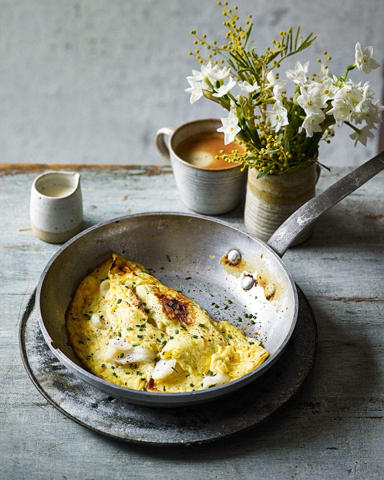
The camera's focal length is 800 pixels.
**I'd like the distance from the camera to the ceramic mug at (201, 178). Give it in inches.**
35.9

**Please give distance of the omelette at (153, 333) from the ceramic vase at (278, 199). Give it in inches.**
8.4

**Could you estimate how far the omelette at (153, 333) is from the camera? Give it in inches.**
30.5

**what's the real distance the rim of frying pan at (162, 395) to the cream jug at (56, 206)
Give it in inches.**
11.6

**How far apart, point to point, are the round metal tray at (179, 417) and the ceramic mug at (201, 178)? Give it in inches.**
12.0

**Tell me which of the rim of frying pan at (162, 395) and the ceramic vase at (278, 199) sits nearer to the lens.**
rim of frying pan

